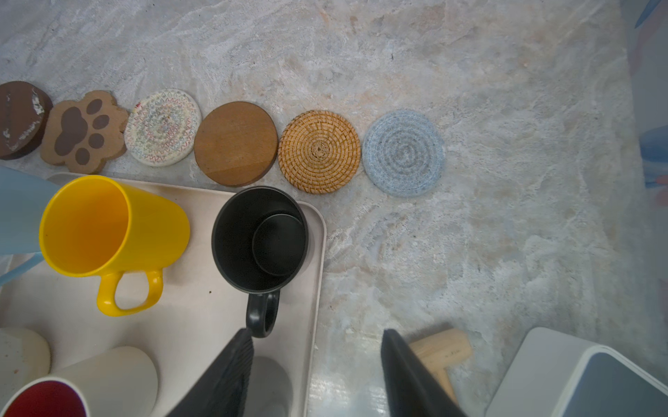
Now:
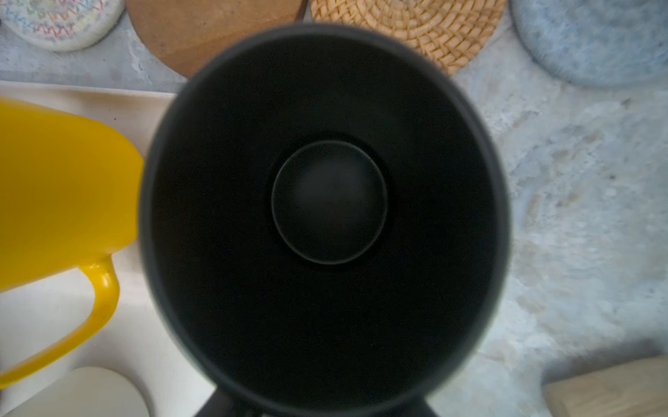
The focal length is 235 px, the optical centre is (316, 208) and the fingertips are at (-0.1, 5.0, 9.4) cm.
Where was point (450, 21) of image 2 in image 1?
[337, 167]
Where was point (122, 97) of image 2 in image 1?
[183, 189]
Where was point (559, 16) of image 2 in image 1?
[379, 169]
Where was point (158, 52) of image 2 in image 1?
[205, 171]
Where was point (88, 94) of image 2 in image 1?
[165, 187]
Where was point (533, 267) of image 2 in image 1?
[384, 281]
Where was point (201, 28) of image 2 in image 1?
[228, 163]
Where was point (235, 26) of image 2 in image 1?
[243, 163]
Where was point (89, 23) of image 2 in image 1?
[173, 156]
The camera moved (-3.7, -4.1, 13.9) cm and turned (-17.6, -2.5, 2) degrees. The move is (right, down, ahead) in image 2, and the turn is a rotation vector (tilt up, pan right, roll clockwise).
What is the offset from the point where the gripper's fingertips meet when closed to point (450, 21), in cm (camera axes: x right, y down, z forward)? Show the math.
Match in image 1: (337, 167)
Lens distortion: small
With the camera's turn undone = (337, 167) rotated by (17.6, 2.5, -2) degrees = (347, 84)
Disparity in x = 347 − 450 = -103 px
Pixels from centre = 347 − 316 = 31 px
Depth = (focal length × move right − pixels from centre × move ahead) ÷ disparity = (235 × (-3.7) − 31 × 13.9) ÷ (-103) = (-869.5 − 430.9) ÷ (-103) = -1300.4 ÷ (-103) = 12.6 cm
Right of the camera ≈ 7.3 cm
Down from the camera ≈ -9.5 cm
From the fingertips = (right, down, depth) − fingertips = (7.3, -9.5, 12.6) − (-0.1, 5.0, 9.4) = (7.4, -14.5, 3.2) cm
Between the fingers? no
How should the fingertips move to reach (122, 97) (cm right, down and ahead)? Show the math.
Match in image 1: (183, 189)
Lens distortion: small
With the camera's turn undone = (183, 189) rotated by (17.6, 2.5, -2) degrees = (185, 118)
Disparity in x = 185 − 122 = 63 px
Pixels from centre = 185 − 316 = -131 px
Depth = (focal length × move right − pixels from centre × move ahead) ÷ disparity = (235 × (-3.7) − (-131) × 13.9) ÷ 63 = (-869.5 − (-1820.9)) ÷ 63 = 951.4 ÷ 63 = 15.1 cm
Right of the camera ≈ -12.5 cm
Down from the camera ≈ -6.8 cm
From the fingertips = (right, down, depth) − fingertips = (-12.5, -6.8, 15.1) − (-0.1, 5.0, 9.4) = (-12.4, -11.8, 5.7) cm
Between the fingers? no
